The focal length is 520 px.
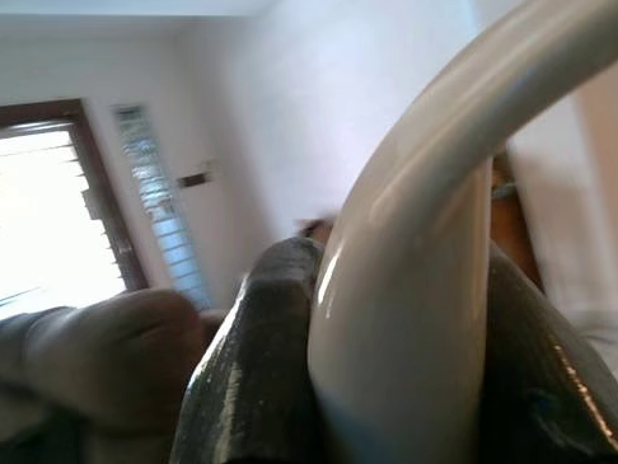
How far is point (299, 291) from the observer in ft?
0.22

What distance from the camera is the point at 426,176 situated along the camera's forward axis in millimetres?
67

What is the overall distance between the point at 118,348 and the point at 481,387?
0.84 m

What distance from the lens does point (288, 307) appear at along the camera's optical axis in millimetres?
64

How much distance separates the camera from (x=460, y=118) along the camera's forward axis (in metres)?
0.07

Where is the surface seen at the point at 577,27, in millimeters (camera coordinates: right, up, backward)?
(33, 25, -63)

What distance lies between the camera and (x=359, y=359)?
0.06 m

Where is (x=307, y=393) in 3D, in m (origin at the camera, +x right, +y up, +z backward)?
(0.000, -0.018, -0.058)

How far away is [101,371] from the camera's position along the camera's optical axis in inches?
32.72

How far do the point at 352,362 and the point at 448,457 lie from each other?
16mm

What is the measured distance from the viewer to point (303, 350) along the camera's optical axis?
0.06m

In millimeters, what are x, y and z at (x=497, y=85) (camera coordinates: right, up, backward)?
(25, 19, -67)

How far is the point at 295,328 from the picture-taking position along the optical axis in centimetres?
6.2

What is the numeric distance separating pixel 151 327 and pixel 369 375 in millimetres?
813

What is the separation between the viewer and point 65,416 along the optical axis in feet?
3.14
